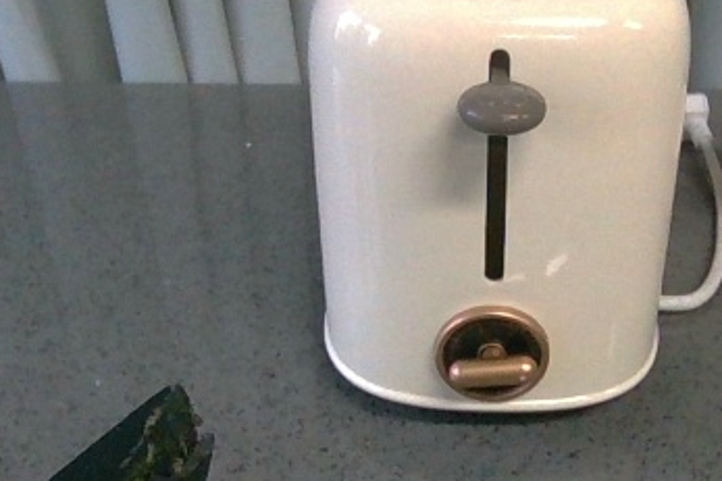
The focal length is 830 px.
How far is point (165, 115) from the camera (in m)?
0.588
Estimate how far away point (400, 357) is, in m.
0.295
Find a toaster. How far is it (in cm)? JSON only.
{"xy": [498, 96], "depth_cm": 23.1}
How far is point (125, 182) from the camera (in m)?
0.498
